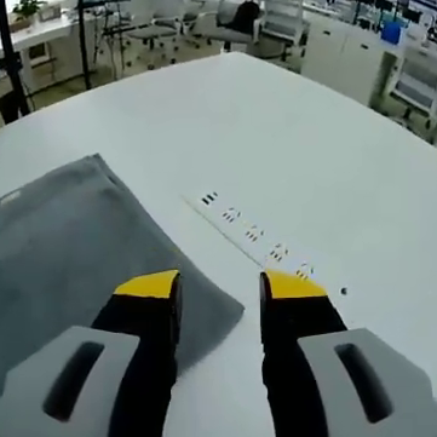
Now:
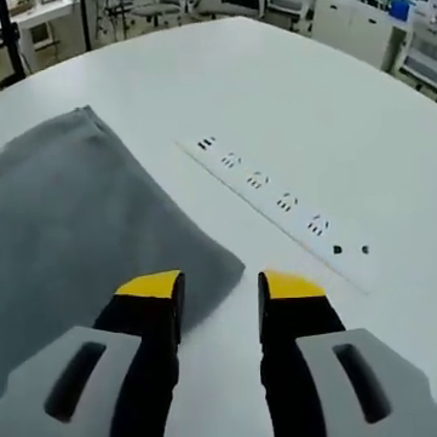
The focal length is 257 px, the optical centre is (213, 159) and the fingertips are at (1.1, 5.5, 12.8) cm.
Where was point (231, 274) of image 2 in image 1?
[232, 315]
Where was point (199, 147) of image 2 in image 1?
[203, 202]
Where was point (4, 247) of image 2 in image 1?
[28, 291]
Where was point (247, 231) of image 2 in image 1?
[245, 279]
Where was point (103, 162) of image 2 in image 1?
[116, 215]
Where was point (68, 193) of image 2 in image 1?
[87, 244]
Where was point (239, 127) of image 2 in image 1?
[237, 178]
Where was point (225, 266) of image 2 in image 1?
[227, 308]
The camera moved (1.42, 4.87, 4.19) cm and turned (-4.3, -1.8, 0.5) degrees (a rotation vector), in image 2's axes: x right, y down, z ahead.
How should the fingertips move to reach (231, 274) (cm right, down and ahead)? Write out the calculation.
Match in image 1: (232, 315)
Lens distortion: too large to triangulate
Depth by eye ≈ 20.7 cm
Right of the camera ≈ 1.6 cm
Down from the camera ≈ 10.0 cm
Offset = (right, down, depth) - fingertips = (1.6, 10.0, 20.7) - (1.1, 5.5, 12.8) = (0.5, 4.5, 7.9) cm
Between the fingers? no
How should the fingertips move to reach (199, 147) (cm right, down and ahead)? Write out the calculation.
Match in image 1: (203, 202)
Lens distortion: small
With the camera's turn undone = (203, 202) rotated by (4.3, 1.8, -0.5) degrees = (211, 182)
Parallax in y = 182 - 147 = 35 px
Pixels from centre = 182 - 159 = 23 px
Depth = (focal length · move down - pixels from centre · move ahead) / parallax = (257 · 4.87 - 23 · 4.19) / 35 = (1251.59 - 96.37) / 35 = 1155.22 / 35 = 33.0 cm
Right of the camera = (x - centre x) · depth / focal length = (199 - 213) · 33.0 / 257 = -1.8 cm
Down from the camera = (y - centre y) · depth / focal length = (147 - 159) · 33.0 / 257 = -1.5 cm
Offset = (right, down, depth) - fingertips = (-1.8, -1.5, 33.0) - (1.1, 5.5, 12.8) = (-2.9, -7.0, 20.2) cm
Between the fingers? no
